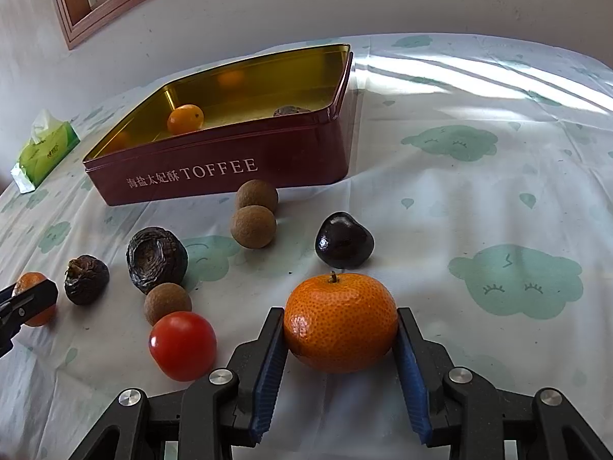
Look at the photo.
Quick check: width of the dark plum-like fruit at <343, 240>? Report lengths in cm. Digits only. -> 2.7
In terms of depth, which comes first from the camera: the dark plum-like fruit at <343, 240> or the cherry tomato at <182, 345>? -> cherry tomato
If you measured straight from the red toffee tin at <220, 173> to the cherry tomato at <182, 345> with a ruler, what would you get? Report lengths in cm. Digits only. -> 12.7
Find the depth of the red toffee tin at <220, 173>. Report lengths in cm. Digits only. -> 20.2
